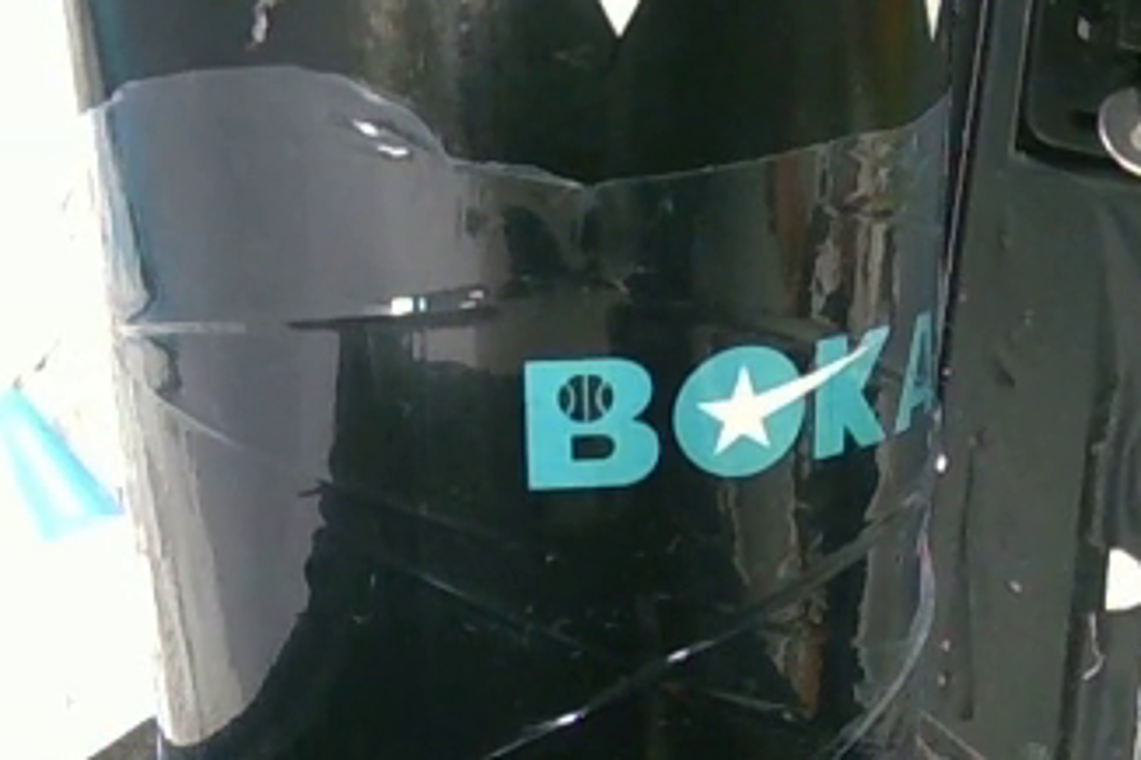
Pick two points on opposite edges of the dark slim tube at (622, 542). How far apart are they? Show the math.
True size: about 5.4 cm
Edges: (148, 542), (922, 542)
Apparent size = 922 - 148 = 774 px
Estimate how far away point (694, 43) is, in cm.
7.5
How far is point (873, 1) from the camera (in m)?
0.081
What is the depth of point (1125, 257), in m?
0.374
